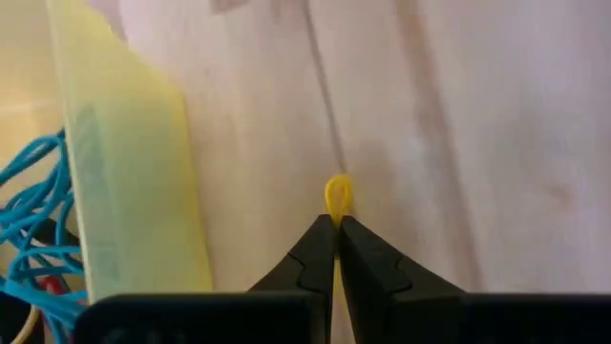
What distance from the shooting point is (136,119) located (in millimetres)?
111

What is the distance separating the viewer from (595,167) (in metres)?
0.113

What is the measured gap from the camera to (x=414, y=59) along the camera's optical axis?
4.86 inches

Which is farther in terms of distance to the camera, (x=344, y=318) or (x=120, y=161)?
(x=344, y=318)

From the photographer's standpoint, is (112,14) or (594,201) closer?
(594,201)

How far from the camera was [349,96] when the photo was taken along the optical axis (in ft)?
0.419

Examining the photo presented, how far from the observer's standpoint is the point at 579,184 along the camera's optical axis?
11.4 centimetres

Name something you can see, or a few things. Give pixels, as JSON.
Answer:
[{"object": "small yellow rubber band", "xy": [336, 195]}]

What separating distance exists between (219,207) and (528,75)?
0.136 metres

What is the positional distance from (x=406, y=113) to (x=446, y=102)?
16 millimetres

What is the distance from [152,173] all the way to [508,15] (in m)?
0.148

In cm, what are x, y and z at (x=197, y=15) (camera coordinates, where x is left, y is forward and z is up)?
(5.0, 13.9, 7.2)

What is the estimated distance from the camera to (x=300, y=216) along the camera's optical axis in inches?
5.18

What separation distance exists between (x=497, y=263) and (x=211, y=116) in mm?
133

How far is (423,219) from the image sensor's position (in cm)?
12.3

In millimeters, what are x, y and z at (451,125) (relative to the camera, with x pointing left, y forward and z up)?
(-56, 121, 19)

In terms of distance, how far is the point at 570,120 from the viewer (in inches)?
4.49

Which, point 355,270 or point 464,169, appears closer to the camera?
point 355,270
